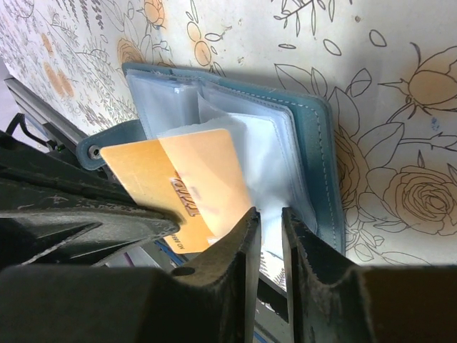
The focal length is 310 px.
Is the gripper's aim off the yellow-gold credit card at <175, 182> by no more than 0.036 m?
No.
